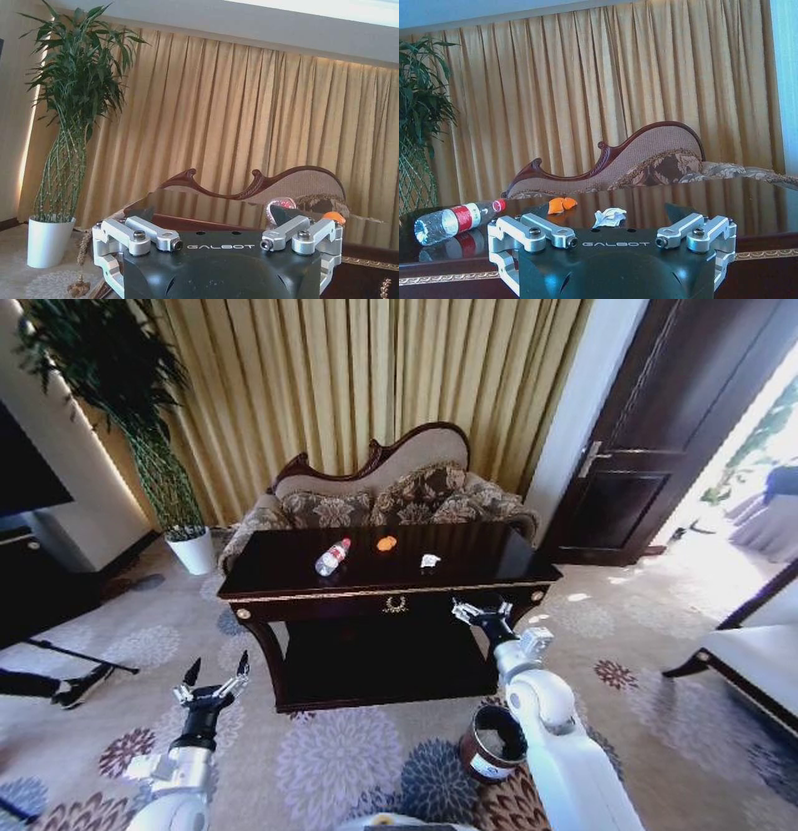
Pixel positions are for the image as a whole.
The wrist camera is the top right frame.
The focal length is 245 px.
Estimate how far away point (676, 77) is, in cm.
252.0
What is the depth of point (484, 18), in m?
2.475
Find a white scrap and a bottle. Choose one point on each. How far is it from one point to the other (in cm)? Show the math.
White scrap: at (608, 218), depth ~ 50.6 cm
Bottle: at (456, 220), depth ~ 53.4 cm
Gap across the image ~ 33.5 cm
Depth gap = 53.4 - 50.6 = 2.8 cm
Distance = sqrt(gap across the image**2 + depth gap**2) = sqrt(33.5**2 + 2.8**2) = 33.6 cm
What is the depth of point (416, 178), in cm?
196.9
